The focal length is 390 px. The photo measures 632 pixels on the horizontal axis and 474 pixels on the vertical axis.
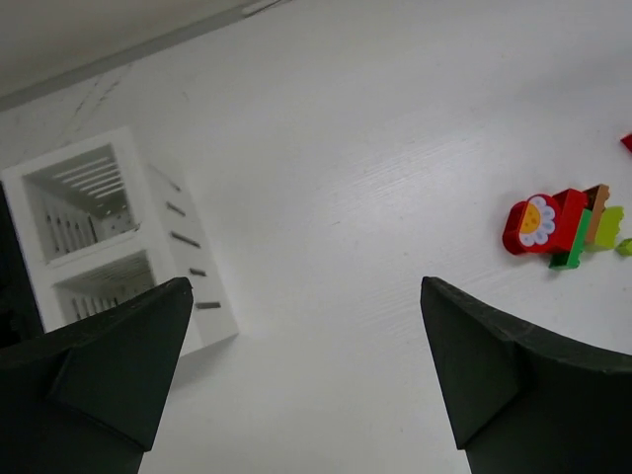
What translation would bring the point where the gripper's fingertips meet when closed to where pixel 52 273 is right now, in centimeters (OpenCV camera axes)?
(-19.5, 0.7, 14.0)

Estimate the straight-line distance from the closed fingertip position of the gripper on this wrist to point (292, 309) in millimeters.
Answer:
270

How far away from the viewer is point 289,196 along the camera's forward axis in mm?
430

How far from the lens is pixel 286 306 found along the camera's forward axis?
0.413 meters

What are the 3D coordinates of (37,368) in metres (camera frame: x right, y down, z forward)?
(-0.052, 0.023, 0.070)

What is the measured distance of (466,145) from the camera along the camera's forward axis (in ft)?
1.432

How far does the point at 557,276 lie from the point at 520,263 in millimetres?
41

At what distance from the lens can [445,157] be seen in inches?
17.12

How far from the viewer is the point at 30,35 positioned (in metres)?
0.412

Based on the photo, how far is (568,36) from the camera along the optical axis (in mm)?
454

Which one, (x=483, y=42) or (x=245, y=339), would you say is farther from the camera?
(x=483, y=42)

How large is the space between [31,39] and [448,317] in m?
0.522

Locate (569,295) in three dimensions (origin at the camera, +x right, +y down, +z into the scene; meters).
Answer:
(0.270, 0.057, 0.413)

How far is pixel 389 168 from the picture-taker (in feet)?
1.422

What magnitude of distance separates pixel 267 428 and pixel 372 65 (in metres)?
0.419

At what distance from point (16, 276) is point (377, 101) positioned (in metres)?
0.385

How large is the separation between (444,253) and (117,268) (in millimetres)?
321

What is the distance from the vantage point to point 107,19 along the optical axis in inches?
16.93

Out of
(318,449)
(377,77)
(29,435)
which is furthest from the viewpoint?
(377,77)

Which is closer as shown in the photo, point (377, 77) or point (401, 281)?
point (401, 281)

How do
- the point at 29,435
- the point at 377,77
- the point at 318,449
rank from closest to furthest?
the point at 29,435
the point at 318,449
the point at 377,77

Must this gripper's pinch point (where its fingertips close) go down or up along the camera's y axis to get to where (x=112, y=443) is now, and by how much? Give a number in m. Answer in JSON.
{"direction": "down", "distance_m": 0.034}

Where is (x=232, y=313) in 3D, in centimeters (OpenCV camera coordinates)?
(-9.2, 7.5, 41.0)

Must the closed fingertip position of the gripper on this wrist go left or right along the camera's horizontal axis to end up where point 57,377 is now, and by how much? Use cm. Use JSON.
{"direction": "left", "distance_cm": 4.6}

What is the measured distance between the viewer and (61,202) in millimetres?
342

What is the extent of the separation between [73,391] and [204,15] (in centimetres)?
51.1
